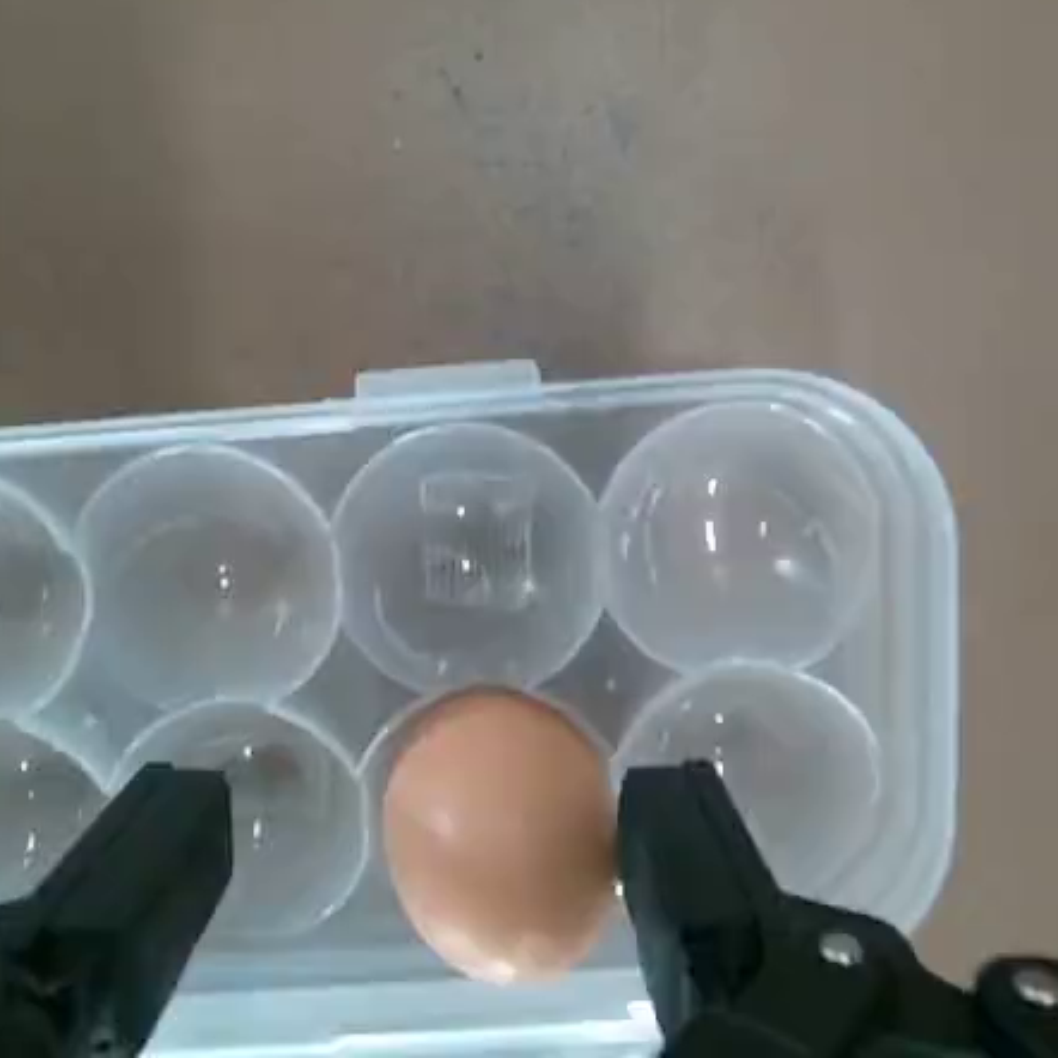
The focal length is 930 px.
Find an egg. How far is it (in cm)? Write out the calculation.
Position in the image: (496, 800)
Edge pixels: (499, 690), (499, 982)
Size in pixels = 982 - 690 = 292 px
Actual size: about 4.8 cm
Depth = focal length * actual size / size in pixels = 930 * 4.8 / 292 = 15.3 cm
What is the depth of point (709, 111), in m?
0.18
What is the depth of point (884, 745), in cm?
16.5
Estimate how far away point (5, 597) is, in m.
0.18
